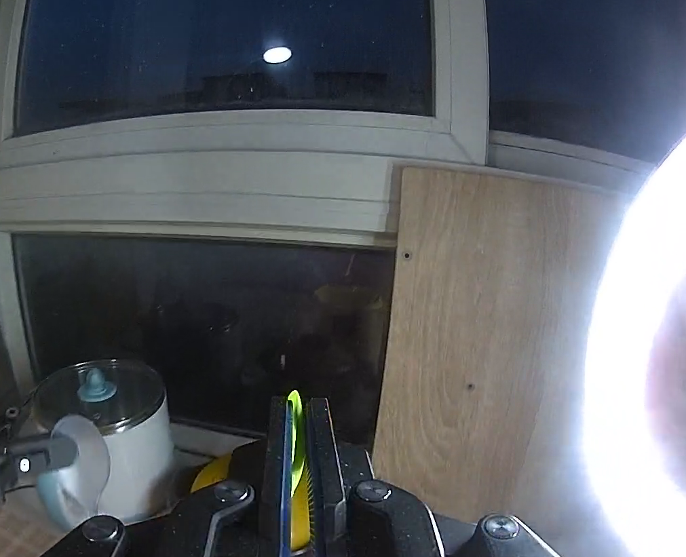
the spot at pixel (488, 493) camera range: 41.6 centimetres
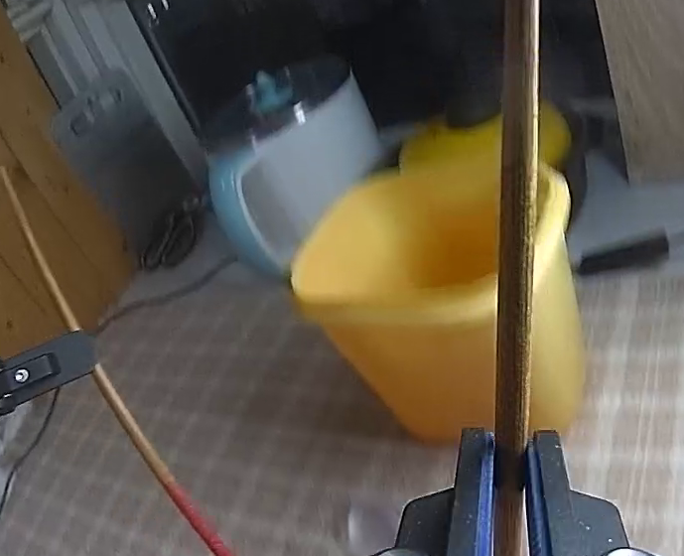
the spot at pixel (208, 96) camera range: 83.7 centimetres
